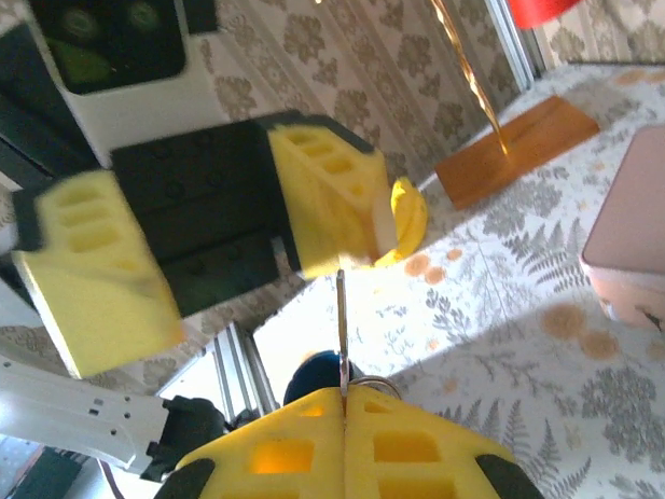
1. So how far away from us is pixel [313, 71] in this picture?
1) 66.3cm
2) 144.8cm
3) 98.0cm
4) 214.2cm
1
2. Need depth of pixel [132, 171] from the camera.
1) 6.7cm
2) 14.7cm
2
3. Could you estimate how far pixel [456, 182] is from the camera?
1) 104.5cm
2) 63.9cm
2
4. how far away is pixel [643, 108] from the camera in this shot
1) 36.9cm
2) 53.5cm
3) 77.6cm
2
